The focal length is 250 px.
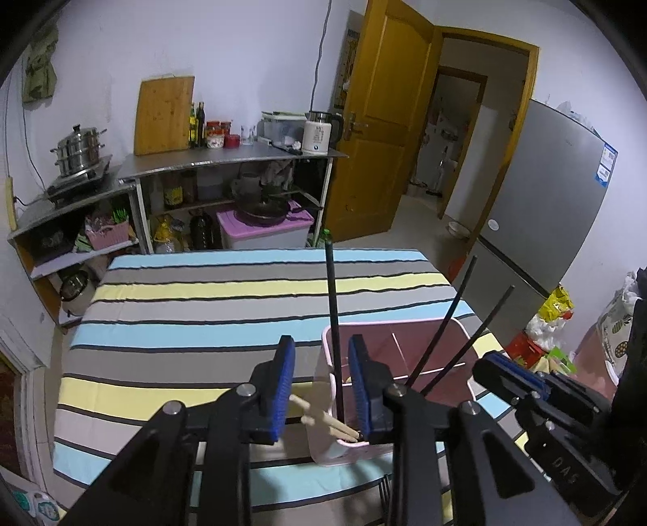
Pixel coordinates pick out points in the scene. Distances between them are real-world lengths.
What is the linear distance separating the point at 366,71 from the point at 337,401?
162.3cm

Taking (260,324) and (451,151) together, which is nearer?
(260,324)

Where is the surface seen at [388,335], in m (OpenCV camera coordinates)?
(0.064, 0.054, 0.223)

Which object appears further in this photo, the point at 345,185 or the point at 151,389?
the point at 345,185

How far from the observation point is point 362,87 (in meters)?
1.149

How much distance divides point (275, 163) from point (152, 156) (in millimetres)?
718

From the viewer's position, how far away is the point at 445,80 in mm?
2212

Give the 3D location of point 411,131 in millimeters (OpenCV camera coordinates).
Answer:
(703, -1130, 1590)

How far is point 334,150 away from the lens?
1.337 metres

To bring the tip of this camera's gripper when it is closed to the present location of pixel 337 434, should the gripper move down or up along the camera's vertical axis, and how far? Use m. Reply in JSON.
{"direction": "down", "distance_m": 0.080}

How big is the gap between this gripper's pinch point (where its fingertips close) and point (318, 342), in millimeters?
218

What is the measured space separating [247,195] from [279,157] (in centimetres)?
38.7

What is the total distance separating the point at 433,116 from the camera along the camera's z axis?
280.9 cm

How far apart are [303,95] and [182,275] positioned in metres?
1.509

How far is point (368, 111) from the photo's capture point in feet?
4.208

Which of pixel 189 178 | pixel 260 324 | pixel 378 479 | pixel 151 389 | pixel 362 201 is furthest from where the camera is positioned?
pixel 362 201

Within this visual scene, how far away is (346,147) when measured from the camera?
1.384 meters

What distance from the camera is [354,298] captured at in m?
0.433

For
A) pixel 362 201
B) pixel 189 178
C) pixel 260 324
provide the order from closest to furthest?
pixel 260 324 → pixel 189 178 → pixel 362 201

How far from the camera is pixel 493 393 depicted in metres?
0.113

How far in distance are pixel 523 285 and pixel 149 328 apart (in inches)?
52.39

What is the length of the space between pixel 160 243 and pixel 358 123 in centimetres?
134.0

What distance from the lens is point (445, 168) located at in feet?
10.701

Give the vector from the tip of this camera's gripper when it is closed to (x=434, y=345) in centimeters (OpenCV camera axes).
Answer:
(8.9, 1.8, 4.4)

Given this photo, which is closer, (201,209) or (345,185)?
(201,209)

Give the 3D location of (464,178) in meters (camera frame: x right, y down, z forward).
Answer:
(1.722, -1.187, 2.438)

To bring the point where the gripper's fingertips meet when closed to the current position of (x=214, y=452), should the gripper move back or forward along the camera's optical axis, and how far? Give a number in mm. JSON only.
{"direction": "back", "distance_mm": 80}
